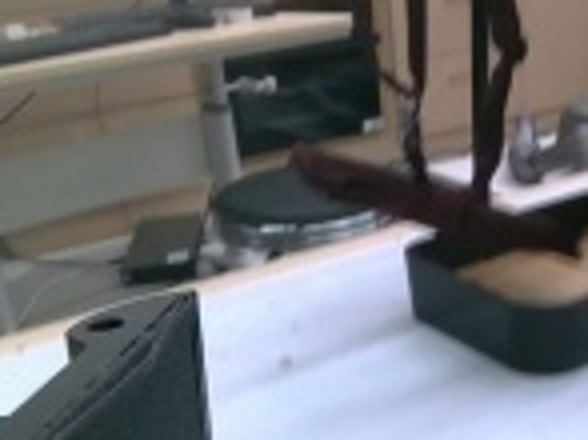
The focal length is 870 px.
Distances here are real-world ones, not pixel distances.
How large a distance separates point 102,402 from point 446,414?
237mm

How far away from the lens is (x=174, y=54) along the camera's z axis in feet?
4.91

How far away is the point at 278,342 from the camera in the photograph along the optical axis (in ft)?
1.24

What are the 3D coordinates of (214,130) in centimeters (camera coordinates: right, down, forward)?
(-16.8, -20.0, 207.4)

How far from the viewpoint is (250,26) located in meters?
1.75

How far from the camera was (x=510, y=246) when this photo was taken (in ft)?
1.34

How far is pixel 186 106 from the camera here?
2094 mm

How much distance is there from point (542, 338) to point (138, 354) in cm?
24.7

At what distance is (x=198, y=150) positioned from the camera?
2099 millimetres

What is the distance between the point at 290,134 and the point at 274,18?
106.2 cm

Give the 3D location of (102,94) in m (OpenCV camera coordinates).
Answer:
(-0.487, -0.325, 2.480)

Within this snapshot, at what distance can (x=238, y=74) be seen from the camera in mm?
2694

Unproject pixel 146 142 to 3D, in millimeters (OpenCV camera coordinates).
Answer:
(-305, -163, 2005)

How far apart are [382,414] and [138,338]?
227mm

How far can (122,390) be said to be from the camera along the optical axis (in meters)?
0.08

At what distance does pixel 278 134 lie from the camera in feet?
9.41

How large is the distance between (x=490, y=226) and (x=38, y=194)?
5.188 ft
